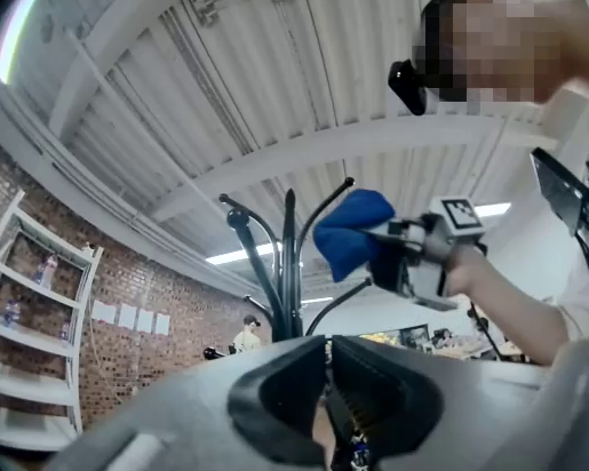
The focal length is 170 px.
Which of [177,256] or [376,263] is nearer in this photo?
[376,263]

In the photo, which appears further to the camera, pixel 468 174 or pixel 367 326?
pixel 367 326

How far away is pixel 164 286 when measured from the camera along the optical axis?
2.207 m

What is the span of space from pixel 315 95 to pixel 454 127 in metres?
1.156

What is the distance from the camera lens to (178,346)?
2.067 meters

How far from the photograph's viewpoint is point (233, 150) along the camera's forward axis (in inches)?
60.48

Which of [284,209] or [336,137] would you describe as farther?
[284,209]

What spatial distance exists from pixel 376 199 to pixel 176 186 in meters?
2.302

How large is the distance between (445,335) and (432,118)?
3.790 m

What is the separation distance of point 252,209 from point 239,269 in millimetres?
1458

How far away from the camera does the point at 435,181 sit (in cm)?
164.4

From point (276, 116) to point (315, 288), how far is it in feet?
12.415

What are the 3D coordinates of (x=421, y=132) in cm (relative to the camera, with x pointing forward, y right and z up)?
(102.1, 94.1, 83.5)

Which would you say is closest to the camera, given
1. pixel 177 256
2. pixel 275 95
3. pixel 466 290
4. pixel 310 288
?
pixel 466 290

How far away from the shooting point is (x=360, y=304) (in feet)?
15.139

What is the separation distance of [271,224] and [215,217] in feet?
2.579

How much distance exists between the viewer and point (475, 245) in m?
0.145

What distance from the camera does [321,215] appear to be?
2.323 m

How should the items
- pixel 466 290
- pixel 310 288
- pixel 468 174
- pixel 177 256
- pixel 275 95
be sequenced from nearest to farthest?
pixel 466 290 < pixel 275 95 < pixel 468 174 < pixel 177 256 < pixel 310 288

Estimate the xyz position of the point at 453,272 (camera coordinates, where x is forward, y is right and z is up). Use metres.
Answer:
(0.146, 0.183, -0.040)

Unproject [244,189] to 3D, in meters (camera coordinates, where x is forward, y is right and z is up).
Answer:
(1.942, -0.574, 0.527)

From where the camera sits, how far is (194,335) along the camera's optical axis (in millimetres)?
2401

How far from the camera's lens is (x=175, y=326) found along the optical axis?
2155 mm
